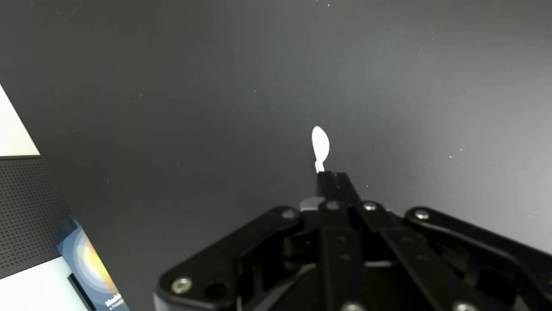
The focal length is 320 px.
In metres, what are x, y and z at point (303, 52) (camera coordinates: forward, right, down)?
(0.389, 0.033, -0.129)

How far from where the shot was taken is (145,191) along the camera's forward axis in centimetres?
45.2

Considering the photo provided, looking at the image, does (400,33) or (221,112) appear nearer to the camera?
(400,33)

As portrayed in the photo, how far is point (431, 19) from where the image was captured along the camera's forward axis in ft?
1.15

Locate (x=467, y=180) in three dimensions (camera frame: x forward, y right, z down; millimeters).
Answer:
(349, 210, 26)

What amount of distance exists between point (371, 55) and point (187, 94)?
24.3cm

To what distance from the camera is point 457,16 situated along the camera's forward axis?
345mm

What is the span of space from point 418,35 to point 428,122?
0.10 meters

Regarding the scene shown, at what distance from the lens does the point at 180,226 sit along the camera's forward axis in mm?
440

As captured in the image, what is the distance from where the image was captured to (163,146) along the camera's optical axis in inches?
17.47

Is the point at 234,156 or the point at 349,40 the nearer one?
the point at 349,40

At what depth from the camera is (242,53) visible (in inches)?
16.12

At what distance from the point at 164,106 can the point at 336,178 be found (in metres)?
0.35

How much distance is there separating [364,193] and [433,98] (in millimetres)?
132

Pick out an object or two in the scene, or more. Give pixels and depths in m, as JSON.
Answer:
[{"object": "blue package", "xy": [89, 263], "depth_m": 0.764}, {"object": "table", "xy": [216, 86], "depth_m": 0.420}]

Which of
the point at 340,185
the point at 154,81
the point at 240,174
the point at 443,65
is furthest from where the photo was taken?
the point at 154,81

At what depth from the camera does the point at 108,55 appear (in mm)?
461

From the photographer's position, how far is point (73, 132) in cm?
48.2
